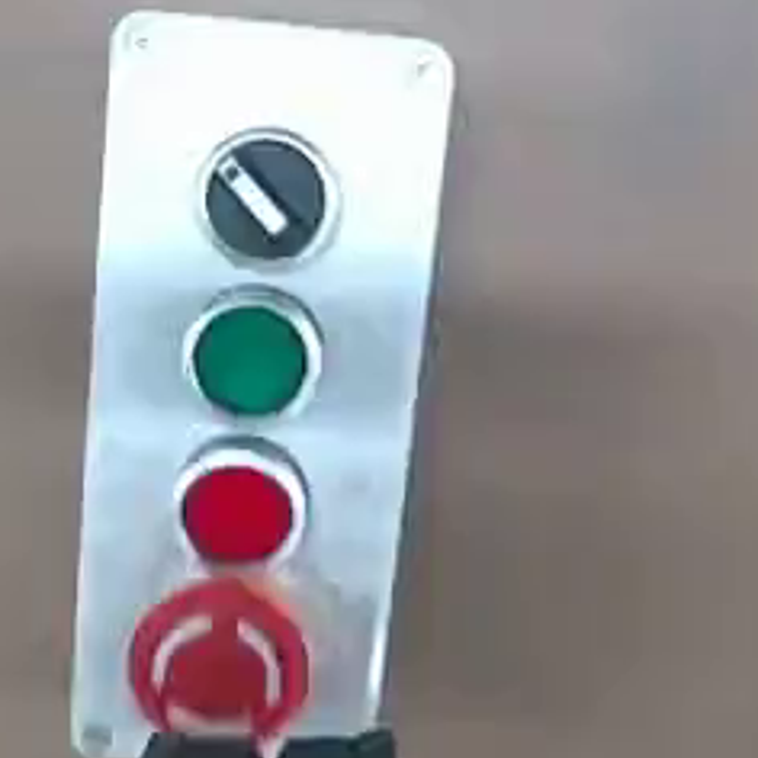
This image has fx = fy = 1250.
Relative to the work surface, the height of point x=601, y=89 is 0 inches.
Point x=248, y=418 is 3 inches above the work surface.
